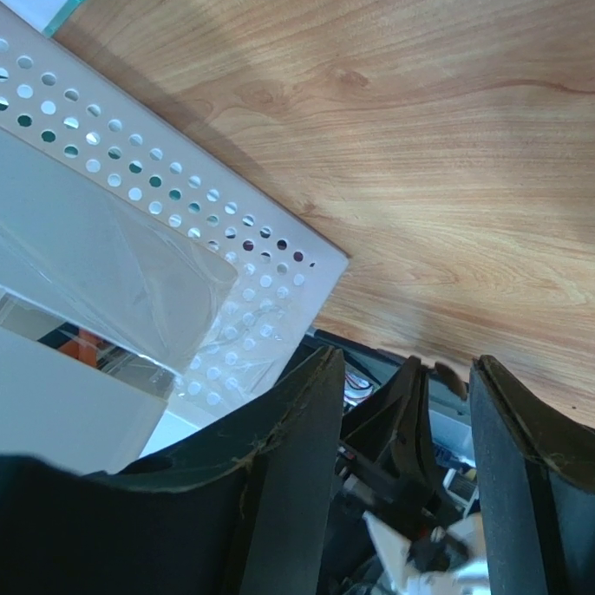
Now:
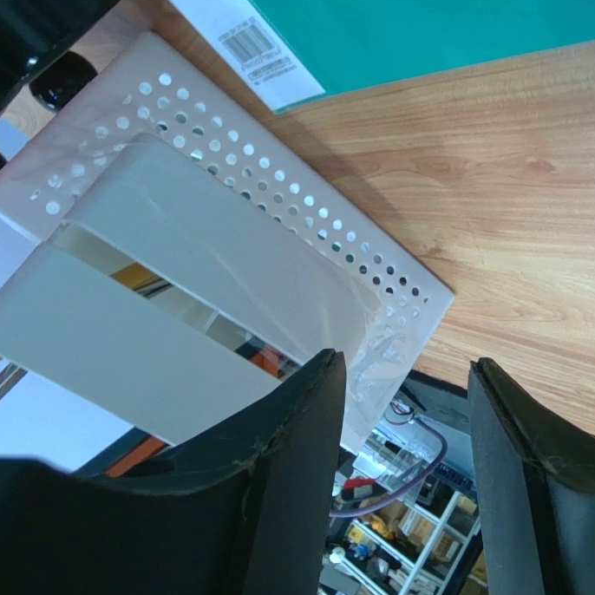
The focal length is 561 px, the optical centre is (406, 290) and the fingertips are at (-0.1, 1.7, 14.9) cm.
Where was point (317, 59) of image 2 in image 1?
out of view
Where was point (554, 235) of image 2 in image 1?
[405, 175]
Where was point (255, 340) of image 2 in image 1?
[66, 326]
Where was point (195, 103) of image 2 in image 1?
out of view
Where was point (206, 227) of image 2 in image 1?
out of view
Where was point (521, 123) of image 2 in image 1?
[307, 19]
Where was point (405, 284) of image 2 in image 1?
[285, 248]
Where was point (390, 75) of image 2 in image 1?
out of view
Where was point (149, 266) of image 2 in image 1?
out of view
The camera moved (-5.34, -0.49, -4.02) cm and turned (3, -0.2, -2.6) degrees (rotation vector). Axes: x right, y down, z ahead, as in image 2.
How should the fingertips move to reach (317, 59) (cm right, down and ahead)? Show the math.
Same point in image 1: out of view, so can't triangulate
Depth by eye: about 16.9 cm
Right of the camera = (x - centre x) * depth / focal length = (317 - 406) * 16.9 / 561 = -2.7 cm
Down from the camera = (y - centre y) * depth / focal length = (59 - 290) * 16.9 / 561 = -7.0 cm
From the fingertips = (right, down, depth) - fingertips = (-2.7, -7.0, 16.9) - (-0.1, 1.7, 14.9) = (-2.6, -8.7, 2.0) cm
Between the fingers? no
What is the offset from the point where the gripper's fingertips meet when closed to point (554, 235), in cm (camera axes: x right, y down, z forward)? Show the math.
Same point in image 1: (405, 175)
Lens distortion: small
Without the rotation = (405, 175) rotated by (-3, 0.2, 2.6) degrees = (411, 205)
Shift in x = 411 - 554 = -143 px
Pixels from centre = 411 - 406 = 5 px
Depth = (focal length * move right - pixels from centre * move ahead) / shift = (561 * (-5.34) - 5 * (-4.02)) / (-143) = (-2995.74 - (-20.1)) / (-143) = -2975.64 / (-143) = 20.8 cm
Right of the camera = (x - centre x) * depth / focal length = (554 - 406) * 20.8 / 561 = 5.5 cm
Down from the camera = (y - centre y) * depth / focal length = (235 - 290) * 20.8 / 561 = -2.0 cm
From the fingertips = (right, down, depth) - fingertips = (5.5, -2.0, 20.8) - (-0.1, 1.7, 14.9) = (5.6, -3.7, 5.9) cm
Between the fingers? no
